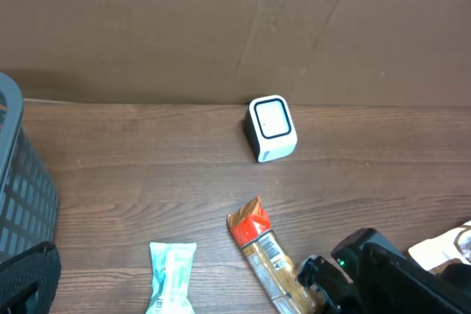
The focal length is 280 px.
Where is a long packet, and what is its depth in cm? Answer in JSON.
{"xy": [272, 266], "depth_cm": 49.9}
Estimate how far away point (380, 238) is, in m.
0.339
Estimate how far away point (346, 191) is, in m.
0.631
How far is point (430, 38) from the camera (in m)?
0.571
